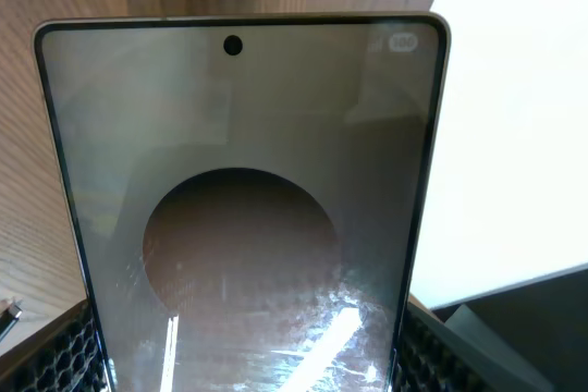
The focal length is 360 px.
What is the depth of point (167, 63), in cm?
6.9
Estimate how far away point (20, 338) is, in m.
0.32
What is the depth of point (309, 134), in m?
0.07
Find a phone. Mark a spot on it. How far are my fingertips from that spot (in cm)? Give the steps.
Where the fingertips would meet: pixel (252, 321), depth ≈ 9.5 cm
Phone: pixel (243, 126), depth ≈ 7.3 cm
Forward = object depth - fingertip depth = 7.3 - 9.5 = -2.2 cm
Right of the fingertips ≈ -0.2 cm
Down from the fingertips ≈ -4.8 cm
Straight-line distance = √(forward² + right² + down²) = √((-2.2)² + (-0.2)² + (-4.8)²) = 5.3 cm
